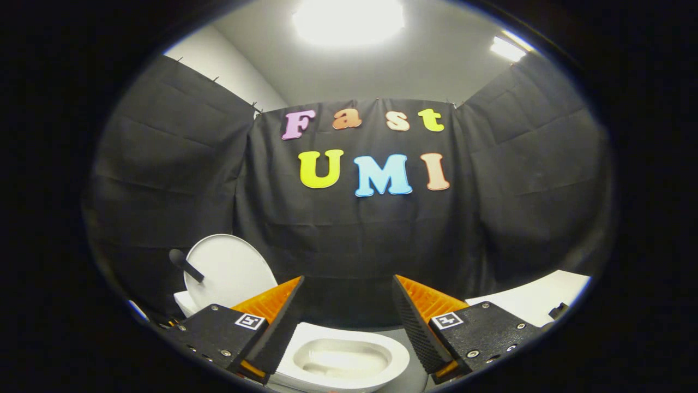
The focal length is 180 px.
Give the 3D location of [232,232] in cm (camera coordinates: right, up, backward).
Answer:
(-84.5, -22.6, -101.4)

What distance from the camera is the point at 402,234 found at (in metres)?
1.043

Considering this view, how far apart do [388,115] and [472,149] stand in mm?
734

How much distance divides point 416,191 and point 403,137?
1.600ft

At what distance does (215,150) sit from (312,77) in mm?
2154

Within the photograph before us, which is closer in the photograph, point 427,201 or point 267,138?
point 427,201

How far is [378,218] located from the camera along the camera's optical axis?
1.075m

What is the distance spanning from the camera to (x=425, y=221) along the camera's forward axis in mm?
1054

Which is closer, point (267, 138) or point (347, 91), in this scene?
point (267, 138)

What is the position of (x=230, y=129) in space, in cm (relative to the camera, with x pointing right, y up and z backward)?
(-99.8, 68.8, -107.0)

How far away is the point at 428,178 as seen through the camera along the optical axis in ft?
3.672

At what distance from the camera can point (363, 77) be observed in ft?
6.482

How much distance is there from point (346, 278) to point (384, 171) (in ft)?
2.677

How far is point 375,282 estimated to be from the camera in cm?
98.3

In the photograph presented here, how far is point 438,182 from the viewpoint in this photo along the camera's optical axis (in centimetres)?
110.3

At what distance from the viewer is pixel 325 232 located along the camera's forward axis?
107.2 cm
